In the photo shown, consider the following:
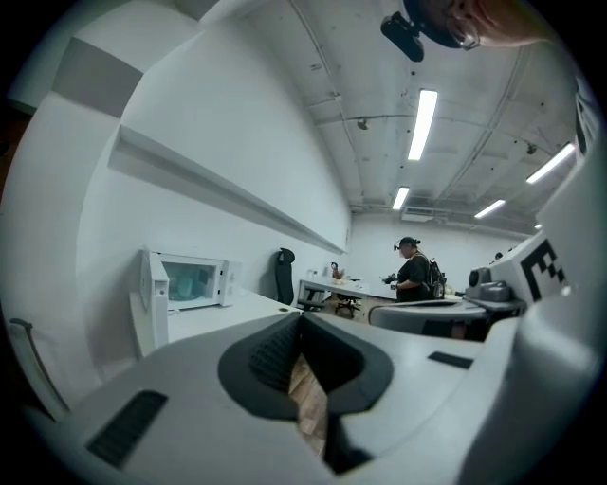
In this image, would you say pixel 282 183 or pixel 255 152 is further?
pixel 282 183

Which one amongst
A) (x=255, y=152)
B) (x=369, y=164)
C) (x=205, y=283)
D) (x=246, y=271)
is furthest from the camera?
(x=369, y=164)

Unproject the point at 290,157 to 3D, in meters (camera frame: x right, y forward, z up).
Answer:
(-0.130, 1.333, 0.875)

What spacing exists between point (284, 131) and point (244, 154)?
0.633 metres

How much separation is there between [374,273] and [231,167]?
464.5 cm

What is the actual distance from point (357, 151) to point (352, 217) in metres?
2.694

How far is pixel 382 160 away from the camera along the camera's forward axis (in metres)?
2.478

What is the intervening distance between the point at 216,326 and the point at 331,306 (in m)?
2.872

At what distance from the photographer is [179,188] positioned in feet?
2.101

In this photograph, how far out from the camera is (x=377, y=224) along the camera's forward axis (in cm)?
448.1

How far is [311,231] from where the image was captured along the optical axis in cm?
201.4

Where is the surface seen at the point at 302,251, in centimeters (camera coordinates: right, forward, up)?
(-1.9, 205.0, -12.3)

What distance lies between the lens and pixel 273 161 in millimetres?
1116

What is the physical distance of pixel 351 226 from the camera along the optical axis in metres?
4.786

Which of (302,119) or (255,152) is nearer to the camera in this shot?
(255,152)

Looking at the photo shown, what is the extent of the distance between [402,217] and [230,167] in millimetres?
4818

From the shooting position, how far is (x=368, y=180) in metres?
3.176

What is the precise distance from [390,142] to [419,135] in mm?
789

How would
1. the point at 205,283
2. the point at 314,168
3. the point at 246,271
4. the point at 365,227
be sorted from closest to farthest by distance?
the point at 205,283
the point at 246,271
the point at 314,168
the point at 365,227

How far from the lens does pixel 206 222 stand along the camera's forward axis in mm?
824

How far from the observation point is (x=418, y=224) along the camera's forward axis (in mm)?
3996

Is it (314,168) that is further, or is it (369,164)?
(369,164)

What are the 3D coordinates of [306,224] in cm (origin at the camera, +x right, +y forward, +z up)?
(4.2, 177.4, 23.8)
